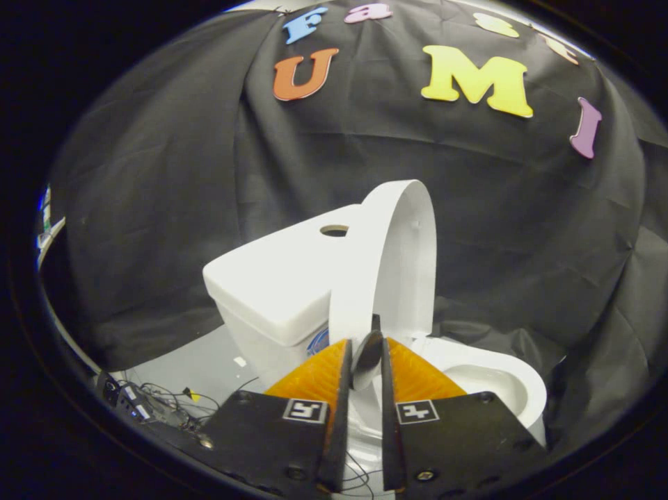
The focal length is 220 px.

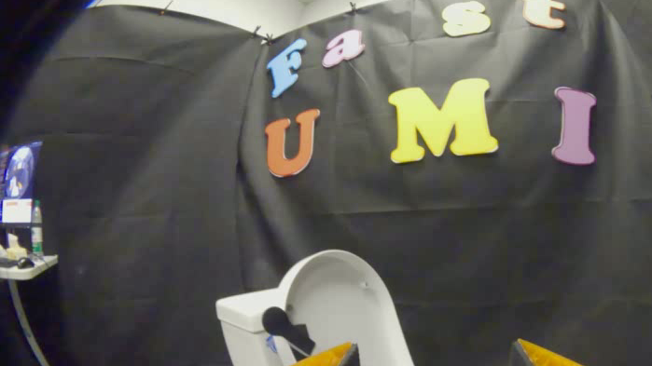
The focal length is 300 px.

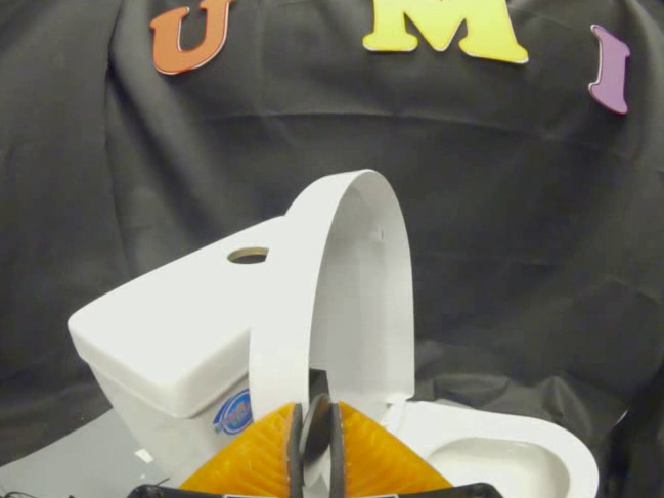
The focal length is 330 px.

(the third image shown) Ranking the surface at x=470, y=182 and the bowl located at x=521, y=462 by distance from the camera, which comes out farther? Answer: The surface at x=470, y=182
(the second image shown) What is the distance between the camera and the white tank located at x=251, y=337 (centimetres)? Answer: ~40.9 cm
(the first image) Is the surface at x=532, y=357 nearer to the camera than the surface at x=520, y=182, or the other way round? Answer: The surface at x=520, y=182
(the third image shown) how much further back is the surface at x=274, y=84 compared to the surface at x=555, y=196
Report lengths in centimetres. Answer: ~11.3 cm
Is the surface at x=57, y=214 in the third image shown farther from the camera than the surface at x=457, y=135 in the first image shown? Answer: Yes
